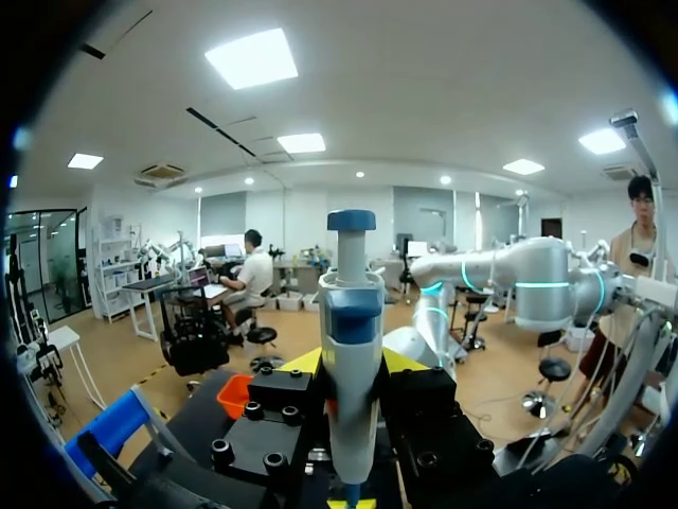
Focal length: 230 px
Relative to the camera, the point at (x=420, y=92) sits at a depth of 1.55m.
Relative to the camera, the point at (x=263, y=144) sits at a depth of 2.74m.
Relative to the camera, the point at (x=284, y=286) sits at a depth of 4.07m.
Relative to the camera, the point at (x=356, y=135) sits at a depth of 2.67m.
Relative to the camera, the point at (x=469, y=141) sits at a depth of 2.43m.
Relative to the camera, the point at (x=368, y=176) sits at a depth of 4.41m.
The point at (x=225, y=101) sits 1.46m from the camera.
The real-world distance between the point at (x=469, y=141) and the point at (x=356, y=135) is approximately 1.57m.
